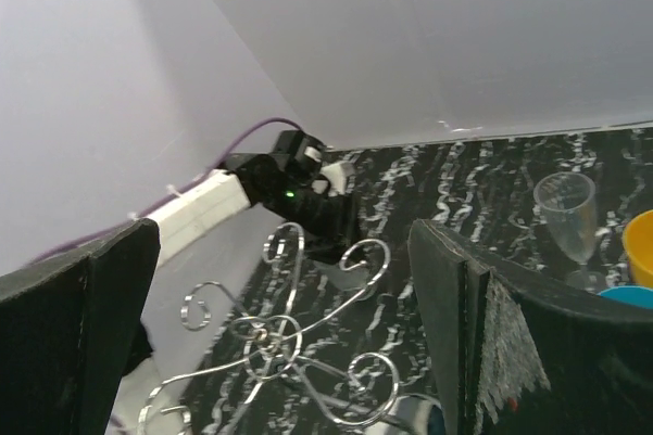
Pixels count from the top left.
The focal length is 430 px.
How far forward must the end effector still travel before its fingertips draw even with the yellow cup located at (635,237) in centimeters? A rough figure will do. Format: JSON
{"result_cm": 14}
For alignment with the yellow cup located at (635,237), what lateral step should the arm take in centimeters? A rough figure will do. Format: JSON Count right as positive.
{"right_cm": 34}
